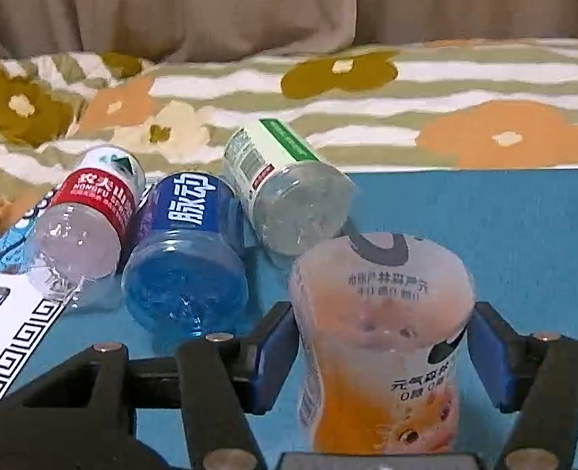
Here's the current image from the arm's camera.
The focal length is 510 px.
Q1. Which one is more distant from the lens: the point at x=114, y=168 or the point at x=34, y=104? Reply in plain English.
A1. I'd go with the point at x=34, y=104.

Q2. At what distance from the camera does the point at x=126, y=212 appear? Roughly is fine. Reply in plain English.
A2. Somewhere near 34 centimetres.

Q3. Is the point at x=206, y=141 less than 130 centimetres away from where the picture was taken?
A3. Yes.

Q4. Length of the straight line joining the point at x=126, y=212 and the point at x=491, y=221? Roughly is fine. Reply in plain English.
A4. Roughly 24 centimetres.

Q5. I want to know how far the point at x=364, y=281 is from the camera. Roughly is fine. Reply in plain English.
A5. The point at x=364, y=281 sits about 13 centimetres away.

